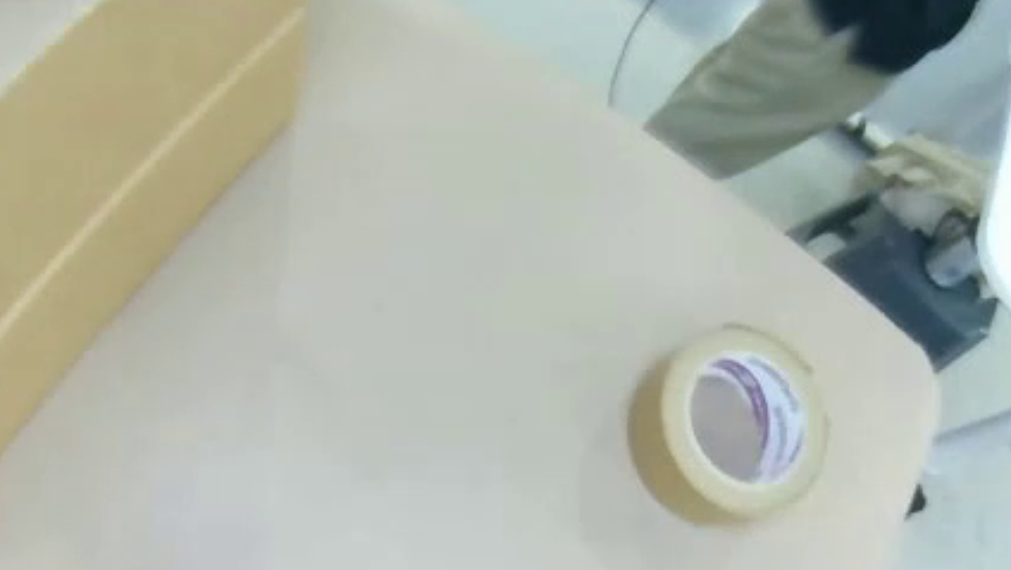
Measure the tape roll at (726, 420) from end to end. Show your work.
Actual size ≈ 10.6 cm
Opposite edges: (687, 348), (769, 512)
Size in the image = √((769 − 687)² + (512 − 348)²) = 183 px
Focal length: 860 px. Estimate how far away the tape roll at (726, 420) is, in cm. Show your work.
Distance = focal length × actual size / size in the image = 860 × 10.6 / 183 = 49.8 cm
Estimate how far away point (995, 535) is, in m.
1.574
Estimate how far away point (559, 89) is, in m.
0.569
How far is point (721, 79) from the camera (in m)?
1.131
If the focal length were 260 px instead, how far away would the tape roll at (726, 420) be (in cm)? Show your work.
Distance = focal length × actual size / size in the image = 260 × 10.6 / 183 = 15.1 cm
